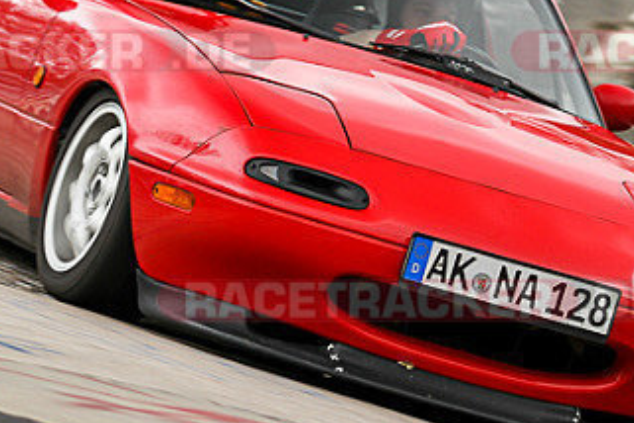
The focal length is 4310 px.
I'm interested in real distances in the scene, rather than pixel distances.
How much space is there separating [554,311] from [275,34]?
188cm

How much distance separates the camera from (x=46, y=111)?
11.7 m

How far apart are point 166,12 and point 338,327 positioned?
1774 millimetres

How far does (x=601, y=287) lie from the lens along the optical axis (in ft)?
33.6

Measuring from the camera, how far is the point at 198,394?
30.1 ft

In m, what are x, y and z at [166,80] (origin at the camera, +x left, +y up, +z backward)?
(0.38, 0.33, -10.79)

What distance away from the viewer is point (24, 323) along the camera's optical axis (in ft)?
32.7

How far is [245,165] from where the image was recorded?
10280 millimetres

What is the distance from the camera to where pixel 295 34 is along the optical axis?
38.9ft

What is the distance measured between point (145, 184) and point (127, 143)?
0.59 ft

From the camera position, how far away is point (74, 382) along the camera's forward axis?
347 inches

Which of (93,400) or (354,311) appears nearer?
(93,400)

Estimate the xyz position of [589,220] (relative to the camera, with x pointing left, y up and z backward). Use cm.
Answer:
(-66, -2, -1049)

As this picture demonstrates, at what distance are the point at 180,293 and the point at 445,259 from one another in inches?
29.4

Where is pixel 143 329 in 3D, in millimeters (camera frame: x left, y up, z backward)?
(434, -293, -10781)

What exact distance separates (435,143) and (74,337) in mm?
1264

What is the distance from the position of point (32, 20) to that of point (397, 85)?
1.37m

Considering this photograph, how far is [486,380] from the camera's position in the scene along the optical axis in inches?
405

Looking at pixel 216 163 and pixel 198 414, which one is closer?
pixel 198 414

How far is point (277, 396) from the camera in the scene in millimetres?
9674

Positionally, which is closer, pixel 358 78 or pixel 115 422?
pixel 115 422
